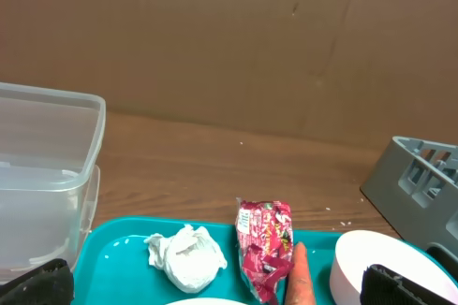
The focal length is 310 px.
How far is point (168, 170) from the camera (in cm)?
45.7
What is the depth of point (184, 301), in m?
0.25
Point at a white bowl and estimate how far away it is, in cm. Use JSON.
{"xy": [365, 248], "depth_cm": 33.8}
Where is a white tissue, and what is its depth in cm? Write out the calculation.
Pixel: (184, 254)
Endpoints: (170, 237), (206, 285)
Span in pixels = sqrt((206 - 170)^2 + (285 - 237)^2) = 60 px
True span ≈ 5.4 cm
Depth = focal length * true span / span in pixels = 310 * 5.4 / 60 = 27.9 cm
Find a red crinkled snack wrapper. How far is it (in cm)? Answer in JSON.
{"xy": [264, 221], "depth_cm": 34.6}
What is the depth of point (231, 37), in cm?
55.3
